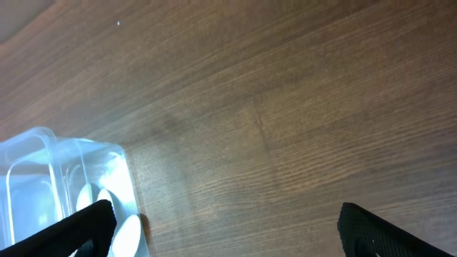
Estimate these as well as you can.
To get my fingers lined up with the containers at (x=107, y=182), which way and how far do I move sideways?
For the containers at (x=107, y=182): 15.2 cm left.
How far away along the pointing direction is the containers at (x=107, y=182) from the gripper fingertips?
Estimated 16.5 cm.
